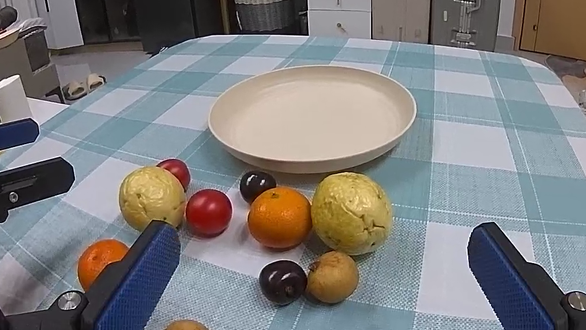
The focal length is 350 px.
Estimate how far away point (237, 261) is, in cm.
21.7
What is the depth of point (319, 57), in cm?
56.9
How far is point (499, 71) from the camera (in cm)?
49.9
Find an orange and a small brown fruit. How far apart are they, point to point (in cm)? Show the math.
Orange: pixel (280, 212), depth ≈ 21.4 cm
Small brown fruit: pixel (334, 271), depth ≈ 17.9 cm
Offset across the image ≈ 4.2 cm
Depth offset = 21.4 - 17.9 = 3.5 cm
Total distance = √(offset across the image² + depth offset²) = √(4.2² + 3.5²) = 5.5 cm
